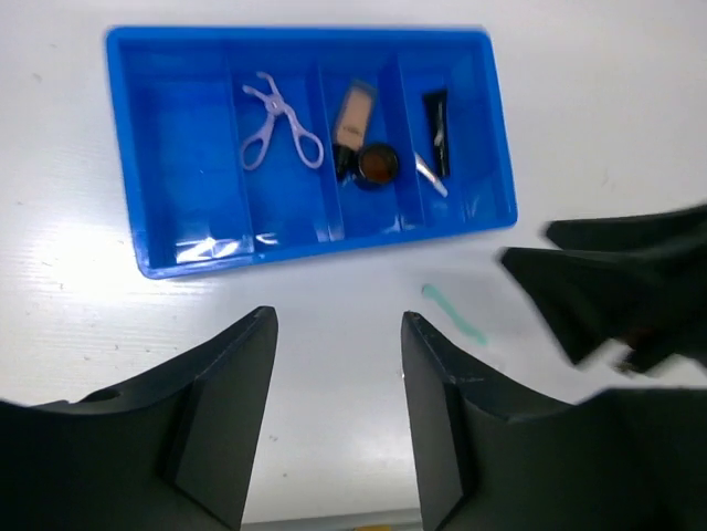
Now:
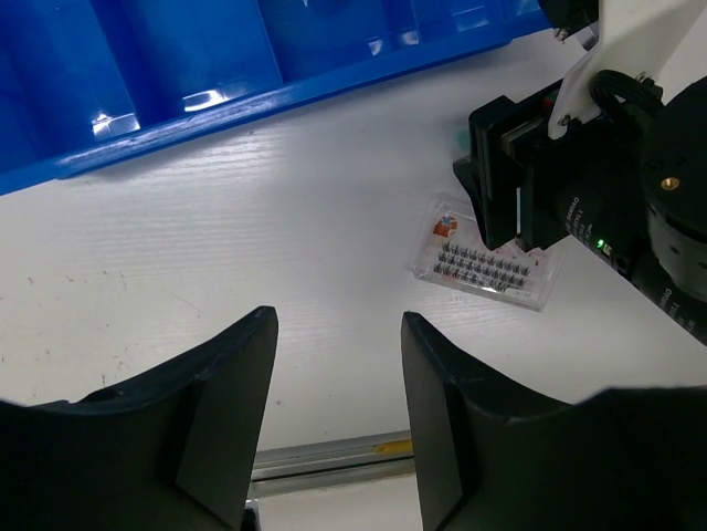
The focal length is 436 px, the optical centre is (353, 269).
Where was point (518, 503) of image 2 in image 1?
on the gripper
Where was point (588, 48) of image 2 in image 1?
moved
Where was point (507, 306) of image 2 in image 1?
hidden
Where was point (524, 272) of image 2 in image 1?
hidden
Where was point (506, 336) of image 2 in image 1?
hidden
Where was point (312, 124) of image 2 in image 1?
[344, 263]
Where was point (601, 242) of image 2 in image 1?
moved
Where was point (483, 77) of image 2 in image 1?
[451, 250]
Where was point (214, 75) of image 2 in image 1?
[288, 224]
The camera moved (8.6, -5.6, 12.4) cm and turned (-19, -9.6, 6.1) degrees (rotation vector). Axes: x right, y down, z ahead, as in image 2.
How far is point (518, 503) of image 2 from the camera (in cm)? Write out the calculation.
Match in image 1: it moves with the camera, so can't triangulate
Estimated depth: about 5.3 cm
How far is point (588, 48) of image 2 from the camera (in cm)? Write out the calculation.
Match in image 1: it moved, so can't triangulate
Estimated depth: about 17.1 cm
